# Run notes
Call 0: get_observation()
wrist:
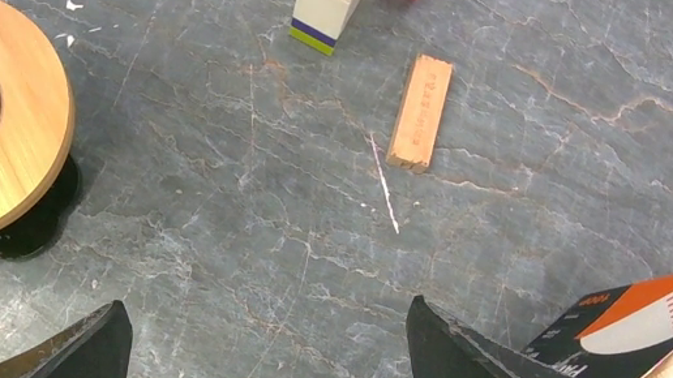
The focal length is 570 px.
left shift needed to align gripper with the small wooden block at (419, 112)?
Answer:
Nope
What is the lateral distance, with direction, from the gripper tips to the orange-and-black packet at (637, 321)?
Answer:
Right: 177 mm
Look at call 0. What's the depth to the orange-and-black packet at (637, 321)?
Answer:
About 270 mm
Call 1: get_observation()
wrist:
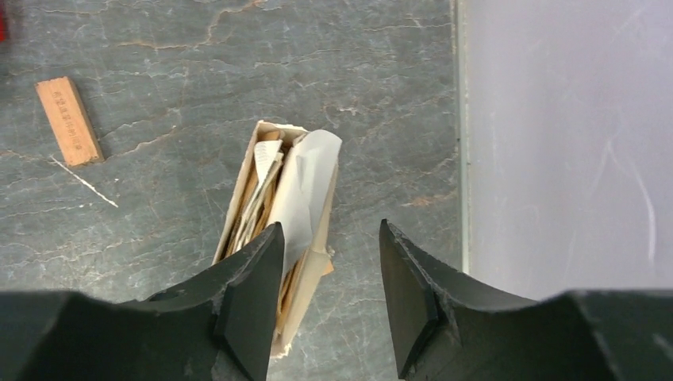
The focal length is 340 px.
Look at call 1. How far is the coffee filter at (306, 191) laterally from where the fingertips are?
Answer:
Left: 15 mm
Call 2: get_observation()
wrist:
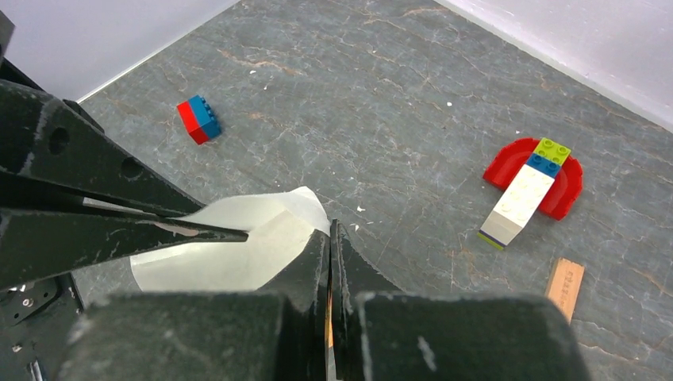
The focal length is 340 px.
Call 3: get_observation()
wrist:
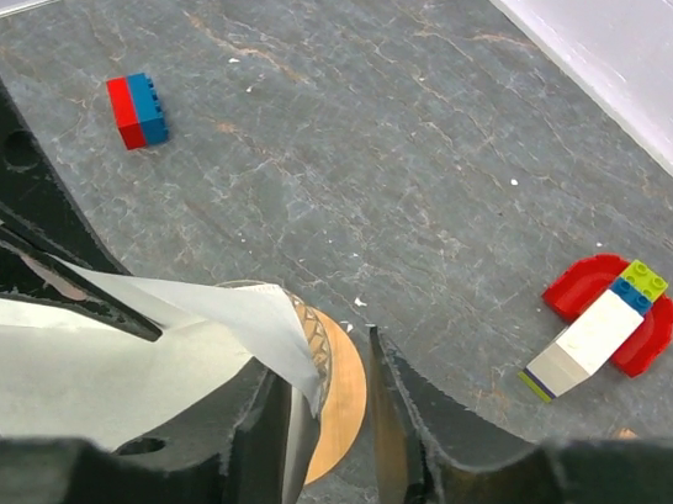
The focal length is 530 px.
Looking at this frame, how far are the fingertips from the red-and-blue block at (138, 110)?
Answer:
About 434 mm
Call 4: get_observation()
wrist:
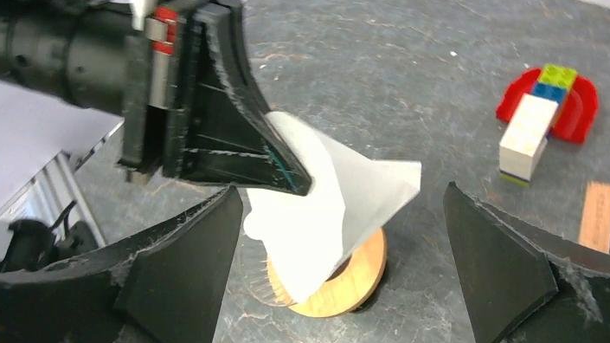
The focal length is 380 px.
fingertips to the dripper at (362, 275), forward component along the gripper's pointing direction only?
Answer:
About 42 mm
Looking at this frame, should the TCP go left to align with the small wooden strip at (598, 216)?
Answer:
Nope
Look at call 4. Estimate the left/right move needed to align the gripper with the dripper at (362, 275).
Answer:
Right: 17 mm
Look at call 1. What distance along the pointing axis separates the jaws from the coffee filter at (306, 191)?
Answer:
About 46 mm
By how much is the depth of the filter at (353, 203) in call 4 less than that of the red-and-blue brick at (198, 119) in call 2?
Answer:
312 mm
